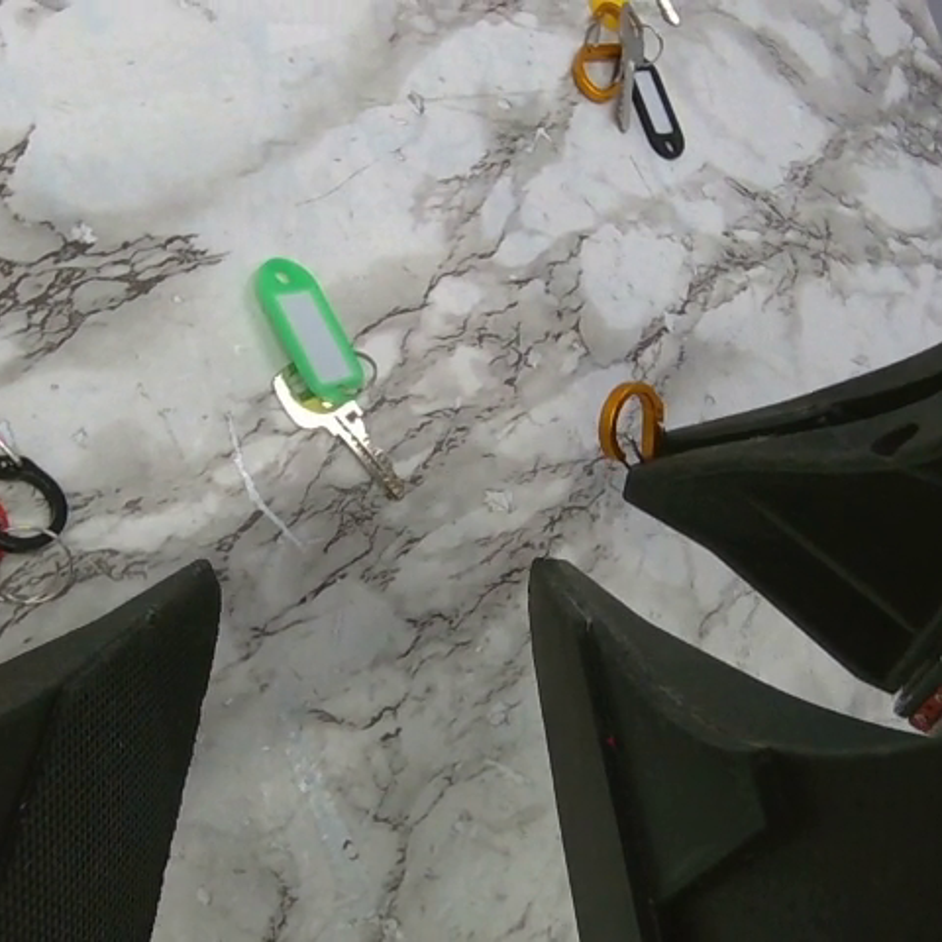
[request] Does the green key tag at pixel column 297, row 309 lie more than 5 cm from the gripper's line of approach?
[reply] No
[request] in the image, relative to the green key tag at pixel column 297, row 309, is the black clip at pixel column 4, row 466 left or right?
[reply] left
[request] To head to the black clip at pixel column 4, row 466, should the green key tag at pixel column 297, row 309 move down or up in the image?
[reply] down
